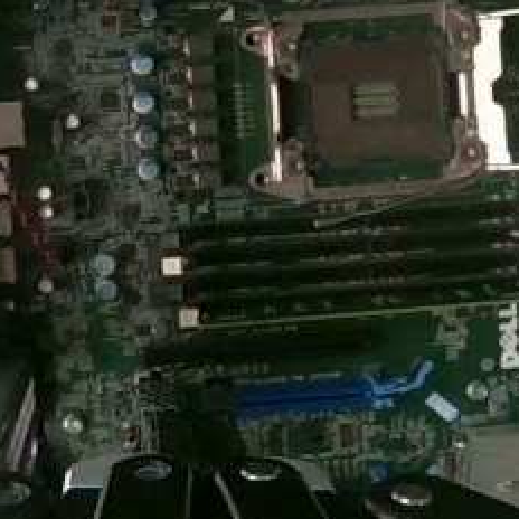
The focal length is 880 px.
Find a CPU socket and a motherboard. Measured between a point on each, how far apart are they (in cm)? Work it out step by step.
CPU socket: pixel (365, 83), depth ≈ 34.9 cm
Motherboard: pixel (341, 162), depth ≈ 35.0 cm
Difference in the image plane ≈ 3.3 cm
Depth difference = 35.0 - 34.9 = 0.1 cm
Total distance = sqrt(difference in the image plane^2 + depth difference^2) = sqrt(3.3^2 + 0.1^2) = 3.3 cm
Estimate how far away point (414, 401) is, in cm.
35.6
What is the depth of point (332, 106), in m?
0.35
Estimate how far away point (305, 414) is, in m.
0.35
